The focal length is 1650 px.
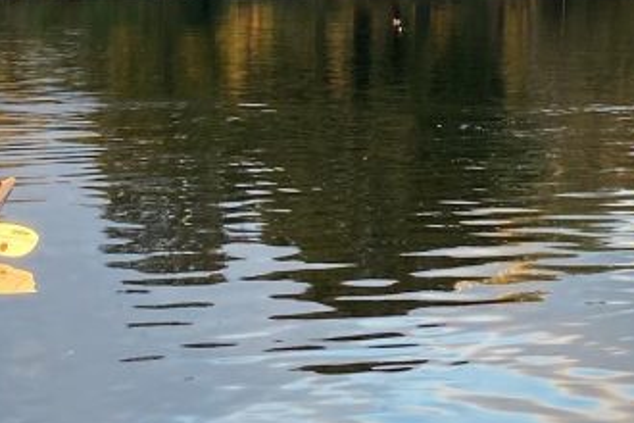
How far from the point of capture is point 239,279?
549 inches

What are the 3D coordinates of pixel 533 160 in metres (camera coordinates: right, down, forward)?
(2.85, -0.67, 21.68)

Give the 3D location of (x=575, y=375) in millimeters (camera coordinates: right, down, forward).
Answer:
(1720, 1094, 10926)

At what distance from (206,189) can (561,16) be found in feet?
146

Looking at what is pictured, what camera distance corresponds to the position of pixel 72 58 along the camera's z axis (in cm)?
3936

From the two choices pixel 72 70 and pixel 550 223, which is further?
pixel 72 70

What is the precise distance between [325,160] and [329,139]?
91.0 inches

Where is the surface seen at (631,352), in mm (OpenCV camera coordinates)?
(2204, 991, 11509)

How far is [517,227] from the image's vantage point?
651 inches

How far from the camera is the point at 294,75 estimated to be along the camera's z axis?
114 feet

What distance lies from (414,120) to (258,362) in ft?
51.2

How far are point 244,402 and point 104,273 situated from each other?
14.1 ft

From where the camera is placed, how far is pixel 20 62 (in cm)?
3794

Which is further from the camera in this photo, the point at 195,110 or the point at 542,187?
the point at 195,110

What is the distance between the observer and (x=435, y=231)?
1629 cm

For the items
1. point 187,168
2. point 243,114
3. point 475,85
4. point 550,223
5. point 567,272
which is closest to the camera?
point 567,272

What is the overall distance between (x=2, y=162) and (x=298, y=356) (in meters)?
10.7

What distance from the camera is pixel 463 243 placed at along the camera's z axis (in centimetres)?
1569

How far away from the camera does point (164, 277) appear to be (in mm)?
14111

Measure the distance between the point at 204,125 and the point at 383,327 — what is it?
13.6 m

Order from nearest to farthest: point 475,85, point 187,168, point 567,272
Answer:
point 567,272, point 187,168, point 475,85

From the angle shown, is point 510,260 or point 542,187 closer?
point 510,260

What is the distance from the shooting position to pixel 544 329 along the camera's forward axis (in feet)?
39.8
